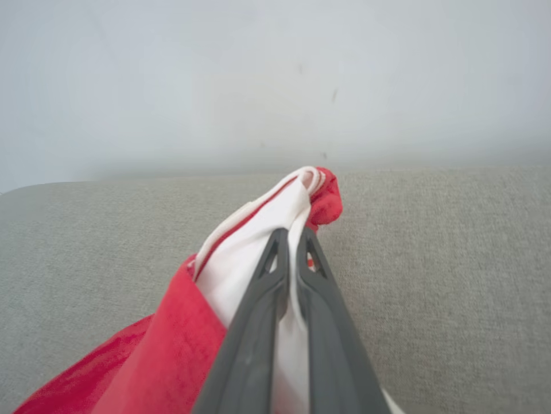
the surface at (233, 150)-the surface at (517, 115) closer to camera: the surface at (517, 115)
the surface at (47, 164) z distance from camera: 54.8 cm
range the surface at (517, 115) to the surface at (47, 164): 72.7 cm
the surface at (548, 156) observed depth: 27.8 cm
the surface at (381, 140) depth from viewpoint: 32.4 cm
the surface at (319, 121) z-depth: 32.9 cm
